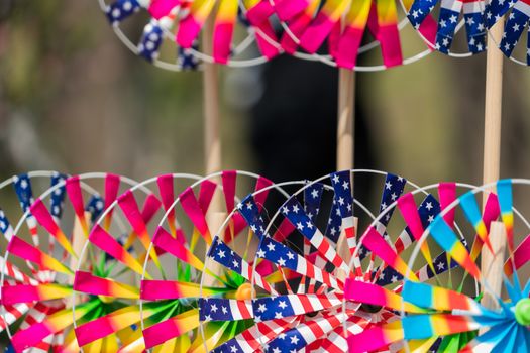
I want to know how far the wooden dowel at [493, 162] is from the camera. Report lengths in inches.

33.7

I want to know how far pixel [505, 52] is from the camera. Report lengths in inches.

34.0

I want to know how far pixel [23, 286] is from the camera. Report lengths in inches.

37.9

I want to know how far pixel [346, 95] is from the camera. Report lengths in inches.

37.5

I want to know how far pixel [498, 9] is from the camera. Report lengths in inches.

33.7

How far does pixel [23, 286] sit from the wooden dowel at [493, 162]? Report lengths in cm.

35.9

